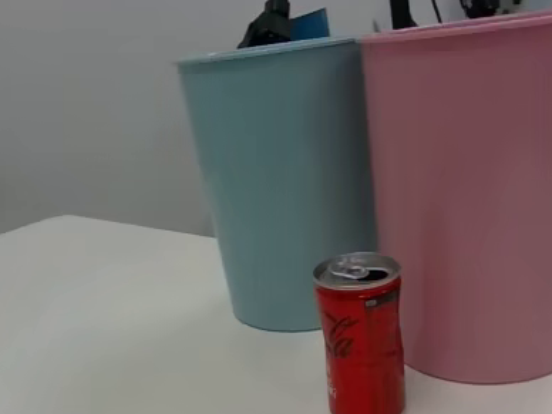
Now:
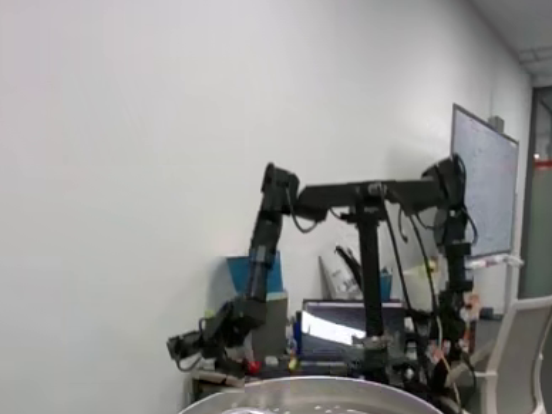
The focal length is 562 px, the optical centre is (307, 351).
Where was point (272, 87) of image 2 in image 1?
out of view
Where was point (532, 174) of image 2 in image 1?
out of view
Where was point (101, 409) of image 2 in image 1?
[168, 189]
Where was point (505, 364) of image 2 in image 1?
out of view
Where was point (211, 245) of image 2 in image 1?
[254, 13]
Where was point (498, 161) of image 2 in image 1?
out of view
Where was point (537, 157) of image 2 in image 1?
out of view
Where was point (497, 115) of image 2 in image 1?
out of view
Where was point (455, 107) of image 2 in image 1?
out of view
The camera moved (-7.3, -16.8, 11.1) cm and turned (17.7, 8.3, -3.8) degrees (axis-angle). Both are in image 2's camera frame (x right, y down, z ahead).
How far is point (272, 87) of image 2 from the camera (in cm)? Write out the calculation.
In image 1: out of view, so can't triangulate
Depth by eye ≈ 214.2 cm
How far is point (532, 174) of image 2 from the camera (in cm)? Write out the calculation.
In image 1: out of view, so can't triangulate
Depth by eye ≈ 654.2 cm
